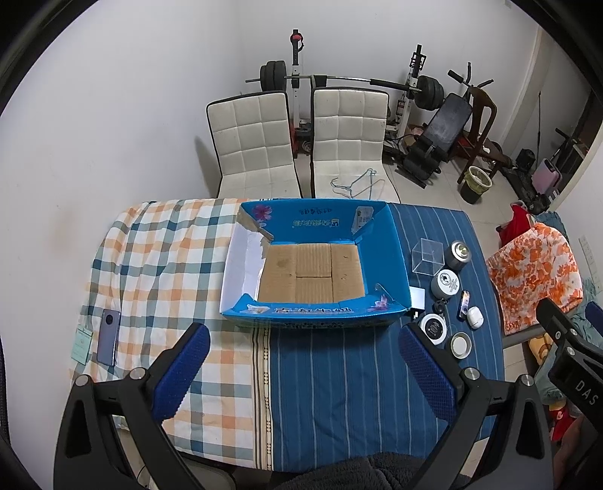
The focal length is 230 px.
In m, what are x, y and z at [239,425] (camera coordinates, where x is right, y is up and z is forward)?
(-0.128, -0.340, 0.364)

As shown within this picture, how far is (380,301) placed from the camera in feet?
1.445

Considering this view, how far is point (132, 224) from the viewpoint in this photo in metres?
0.588

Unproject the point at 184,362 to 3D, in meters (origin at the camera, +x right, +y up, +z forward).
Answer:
(-0.052, -0.046, 0.085)

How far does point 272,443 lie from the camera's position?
34.4cm

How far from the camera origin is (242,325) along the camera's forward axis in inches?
18.10

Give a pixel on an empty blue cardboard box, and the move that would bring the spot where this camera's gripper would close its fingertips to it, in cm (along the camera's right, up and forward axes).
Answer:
[383, 241], offset (17.2, 6.7, 34.7)

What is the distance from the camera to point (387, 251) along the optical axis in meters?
0.460

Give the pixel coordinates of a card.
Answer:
[81, 345]

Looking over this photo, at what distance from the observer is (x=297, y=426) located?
36.5 centimetres

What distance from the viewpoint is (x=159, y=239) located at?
571 mm

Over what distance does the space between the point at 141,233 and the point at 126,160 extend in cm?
30.0

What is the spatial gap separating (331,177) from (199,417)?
3.655 ft

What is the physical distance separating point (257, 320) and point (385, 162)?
1.910m

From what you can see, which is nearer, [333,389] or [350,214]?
[333,389]

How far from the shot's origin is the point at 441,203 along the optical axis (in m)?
1.603

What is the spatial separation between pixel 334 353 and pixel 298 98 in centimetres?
212.1

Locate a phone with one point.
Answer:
(108, 337)

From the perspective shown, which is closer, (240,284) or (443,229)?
(240,284)

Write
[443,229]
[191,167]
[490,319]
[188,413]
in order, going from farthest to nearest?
[191,167]
[443,229]
[490,319]
[188,413]
